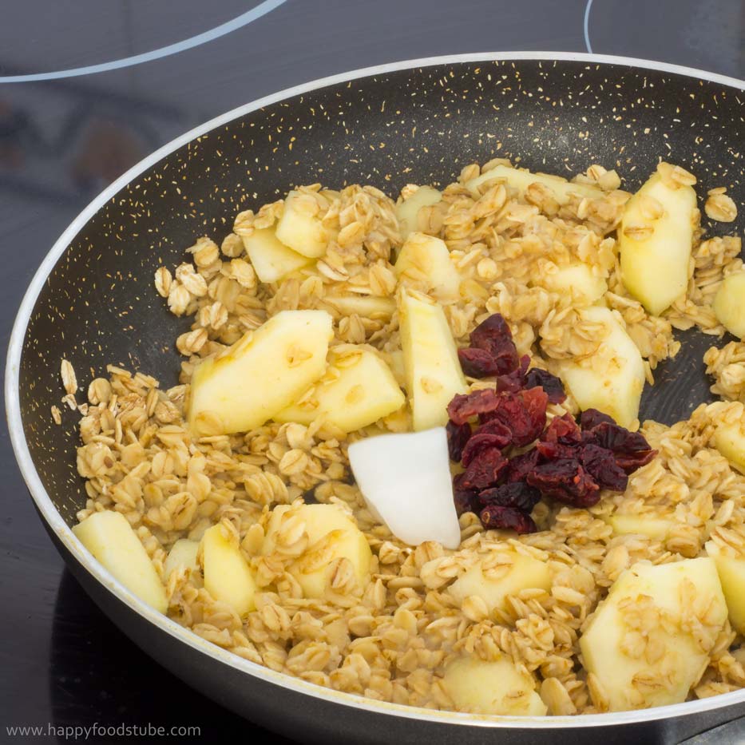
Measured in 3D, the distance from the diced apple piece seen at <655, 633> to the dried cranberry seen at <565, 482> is 4 cm.
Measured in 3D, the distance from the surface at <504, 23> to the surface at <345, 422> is 17 cm.
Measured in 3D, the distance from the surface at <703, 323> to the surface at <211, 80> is 16 cm.
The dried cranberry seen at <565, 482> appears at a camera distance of 35 cm.
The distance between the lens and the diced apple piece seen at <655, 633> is 32 cm.
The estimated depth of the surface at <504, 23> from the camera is 49 cm.
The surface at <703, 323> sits 41 cm from the camera.
